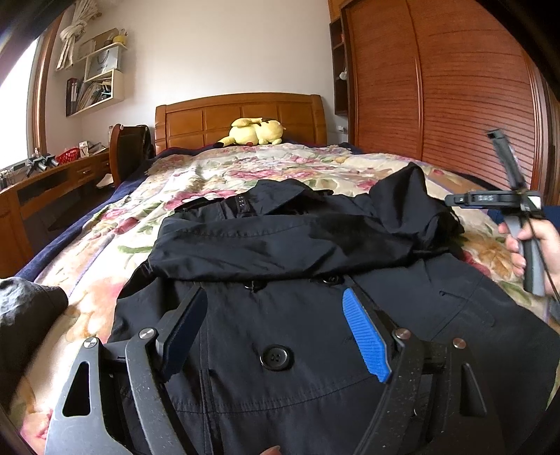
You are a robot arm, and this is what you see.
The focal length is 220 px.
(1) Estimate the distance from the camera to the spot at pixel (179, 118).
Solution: 1.39 metres
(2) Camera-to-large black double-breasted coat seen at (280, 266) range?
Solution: 0.25 metres
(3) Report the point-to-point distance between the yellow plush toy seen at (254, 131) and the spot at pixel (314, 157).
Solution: 0.48 metres
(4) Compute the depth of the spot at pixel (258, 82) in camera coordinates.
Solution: 1.46 metres
